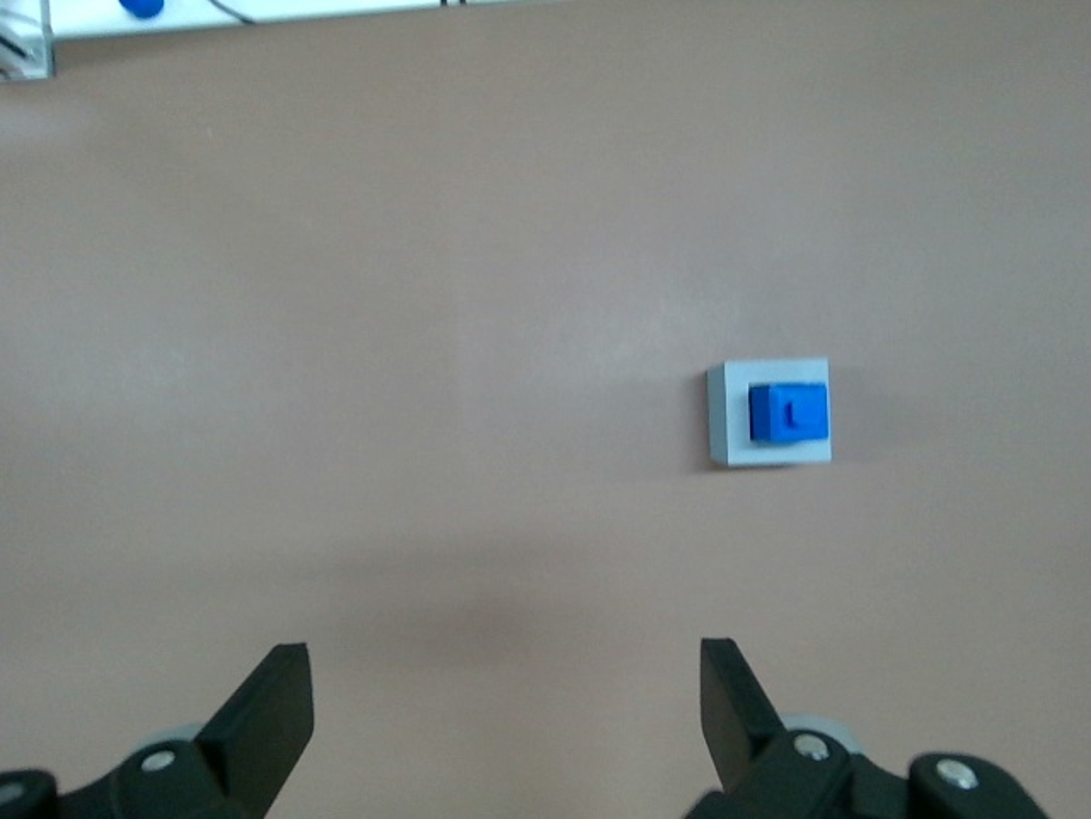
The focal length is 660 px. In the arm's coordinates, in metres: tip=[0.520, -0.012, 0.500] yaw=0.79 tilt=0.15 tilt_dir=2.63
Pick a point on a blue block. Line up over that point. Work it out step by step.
Blue block: pixel (790, 413)
Spot straight below the gripper: (568, 471)
Offset right in the picture: about 0.180 m
Offset up in the picture: about 0.051 m
Picture right, in the arm's axes = (cos(yaw), sin(yaw)) = (cos(0.79), sin(0.79)) = (0.704, 0.710)
Picture up, in the arm's axes = (-sin(yaw), cos(yaw)) = (-0.710, 0.704)
Move = offset right * picture right + offset up * picture up = 0.180 * (0.704, 0.710) + 0.051 * (-0.710, 0.704) = (0.091, 0.164) m
Goal = tip + move = (0.520, -0.012) + (0.091, 0.164) = (0.611, 0.152) m
Length of the move = sqrt(0.091^2 + 0.164^2) = 0.188 m
Already lined up (within 0.02 m)? 0.188 >= 0.02, so no
